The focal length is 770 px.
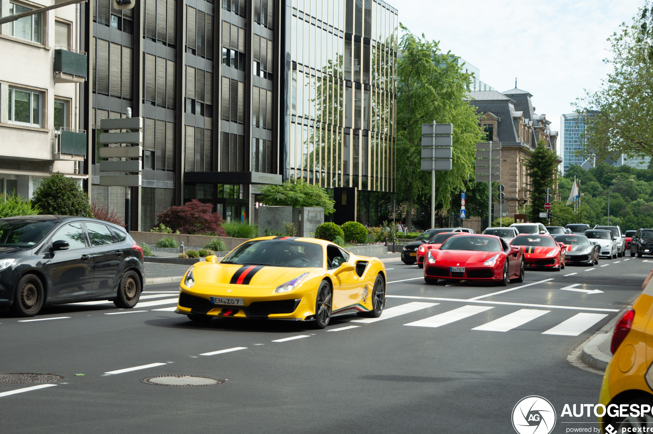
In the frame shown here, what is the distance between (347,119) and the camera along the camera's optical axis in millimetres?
62726

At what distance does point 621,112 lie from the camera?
4037 cm

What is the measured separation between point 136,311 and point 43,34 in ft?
70.9

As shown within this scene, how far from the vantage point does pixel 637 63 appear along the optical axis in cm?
3976

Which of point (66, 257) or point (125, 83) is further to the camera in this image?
point (125, 83)

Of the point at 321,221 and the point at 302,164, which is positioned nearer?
the point at 321,221

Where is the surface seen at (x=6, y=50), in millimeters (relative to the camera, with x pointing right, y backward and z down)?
(-12210, -29557, -6371)

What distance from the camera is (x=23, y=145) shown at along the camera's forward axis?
99.2ft

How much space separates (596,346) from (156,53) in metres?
38.1

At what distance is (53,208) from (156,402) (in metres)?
21.3

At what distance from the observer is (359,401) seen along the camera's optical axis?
6.67m

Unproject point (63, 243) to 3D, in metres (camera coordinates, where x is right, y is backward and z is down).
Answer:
(-4.16, -12.24, 0.43)

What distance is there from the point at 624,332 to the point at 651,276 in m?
0.48

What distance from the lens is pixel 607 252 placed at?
44854 mm

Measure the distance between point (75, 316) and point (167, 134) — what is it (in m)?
33.9

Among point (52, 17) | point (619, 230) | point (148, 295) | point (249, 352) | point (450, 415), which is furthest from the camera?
point (619, 230)

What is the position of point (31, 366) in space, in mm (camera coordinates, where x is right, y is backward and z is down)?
(-2977, -7831, 1505)

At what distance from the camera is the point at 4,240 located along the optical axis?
12469 millimetres

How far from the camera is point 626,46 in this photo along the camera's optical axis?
4069 centimetres

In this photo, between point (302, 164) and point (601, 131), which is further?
point (302, 164)

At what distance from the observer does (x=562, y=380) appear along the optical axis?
802cm

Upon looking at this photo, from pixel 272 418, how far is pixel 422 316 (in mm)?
8070

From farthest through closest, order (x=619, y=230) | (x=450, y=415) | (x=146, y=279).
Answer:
(x=619, y=230), (x=146, y=279), (x=450, y=415)
